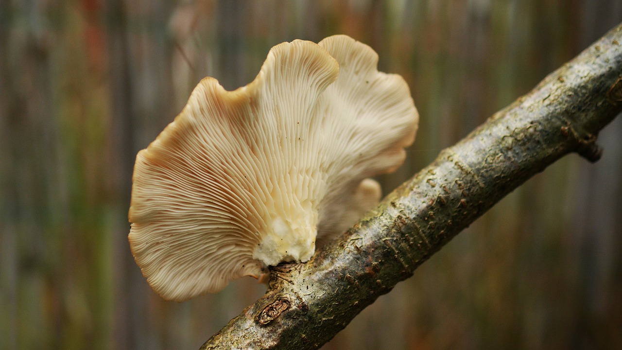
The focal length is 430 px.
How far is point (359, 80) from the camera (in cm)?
10.4
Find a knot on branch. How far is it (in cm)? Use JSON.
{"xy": [584, 144], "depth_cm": 10.1}
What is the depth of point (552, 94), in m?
0.101
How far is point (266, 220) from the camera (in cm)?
9.2
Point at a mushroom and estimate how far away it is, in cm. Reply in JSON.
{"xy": [266, 165], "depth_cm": 9.0}
